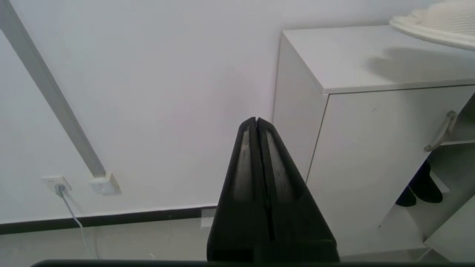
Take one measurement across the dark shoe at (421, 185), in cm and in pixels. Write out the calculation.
Physical span ≈ 6.3 cm
Opposite edges: (412, 190), (432, 181)
Apparent span = √((432 − 412)² + (190 − 181)²) = 22 px
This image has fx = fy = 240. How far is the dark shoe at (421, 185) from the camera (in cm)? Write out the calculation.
Depth = focal length × physical span / apparent span = 240 × 6.3 / 22 = 68.7 cm
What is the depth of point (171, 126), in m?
0.697
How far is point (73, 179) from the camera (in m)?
0.787
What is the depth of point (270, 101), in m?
0.678
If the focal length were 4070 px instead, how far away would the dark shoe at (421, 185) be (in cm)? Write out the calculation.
Depth = focal length × physical span / apparent span = 4070 × 6.3 / 22 = 1165.5 cm
